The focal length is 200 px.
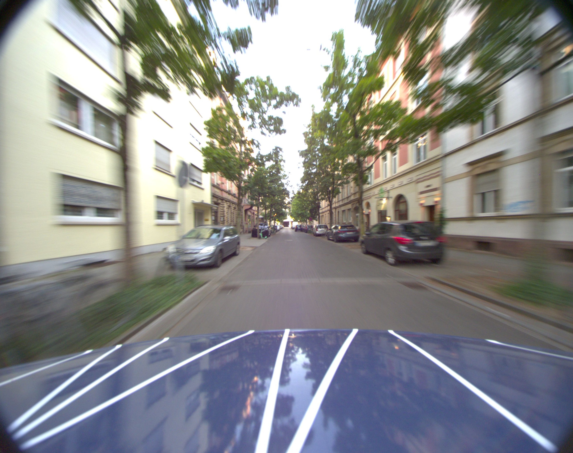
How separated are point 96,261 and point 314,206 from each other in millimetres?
28890

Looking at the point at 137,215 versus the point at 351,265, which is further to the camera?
the point at 137,215

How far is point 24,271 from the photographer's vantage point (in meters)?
5.09

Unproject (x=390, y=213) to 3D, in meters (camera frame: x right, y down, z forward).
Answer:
(8.27, -1.25, 16.10)

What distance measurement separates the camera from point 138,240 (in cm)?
896

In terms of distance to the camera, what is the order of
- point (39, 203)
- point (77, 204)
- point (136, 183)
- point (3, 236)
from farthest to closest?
point (136, 183), point (77, 204), point (39, 203), point (3, 236)

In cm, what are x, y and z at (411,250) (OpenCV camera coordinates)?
(395, 70, 644)

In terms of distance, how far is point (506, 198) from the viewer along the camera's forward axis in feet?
24.9

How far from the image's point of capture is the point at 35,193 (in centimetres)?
532

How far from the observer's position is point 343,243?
15410 millimetres

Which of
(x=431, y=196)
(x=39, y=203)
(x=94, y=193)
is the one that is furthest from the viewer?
(x=431, y=196)

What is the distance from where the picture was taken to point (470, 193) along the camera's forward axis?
910 cm

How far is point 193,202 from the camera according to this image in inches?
559

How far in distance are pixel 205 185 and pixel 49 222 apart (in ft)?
36.2

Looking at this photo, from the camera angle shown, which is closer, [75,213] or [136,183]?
[75,213]

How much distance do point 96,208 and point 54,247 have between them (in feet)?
6.20

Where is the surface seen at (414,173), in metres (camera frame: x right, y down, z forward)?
(8.25, -3.55, 13.08)

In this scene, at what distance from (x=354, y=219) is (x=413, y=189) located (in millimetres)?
11885

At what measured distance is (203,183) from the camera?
15912mm

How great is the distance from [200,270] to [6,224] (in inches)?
176

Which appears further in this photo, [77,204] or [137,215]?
[137,215]

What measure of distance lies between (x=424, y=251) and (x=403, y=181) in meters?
9.70

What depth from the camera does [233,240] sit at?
877 centimetres
